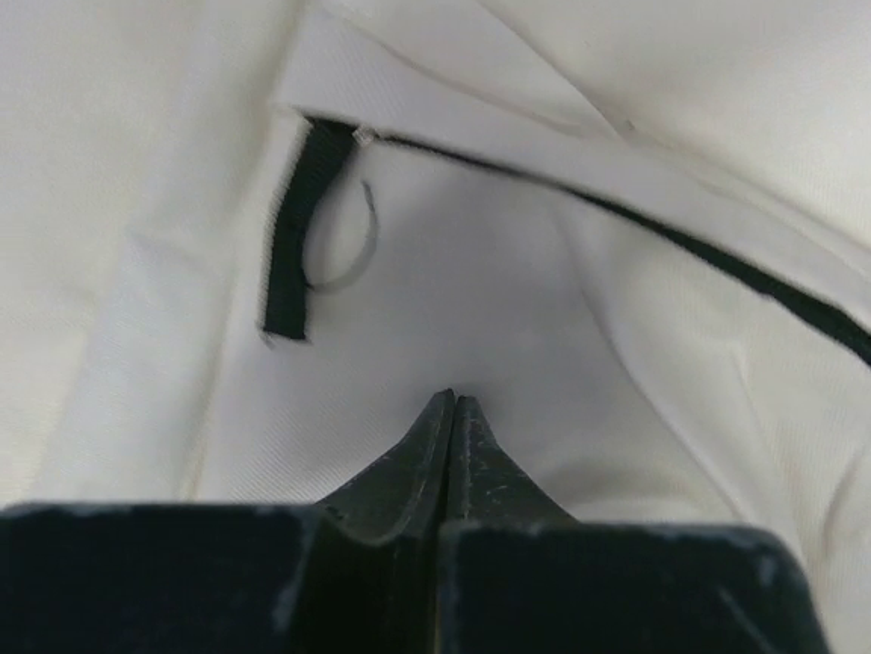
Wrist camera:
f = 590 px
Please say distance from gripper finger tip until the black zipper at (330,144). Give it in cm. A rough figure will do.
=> 7 cm
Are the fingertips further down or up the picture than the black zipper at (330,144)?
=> down
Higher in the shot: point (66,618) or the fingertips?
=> the fingertips
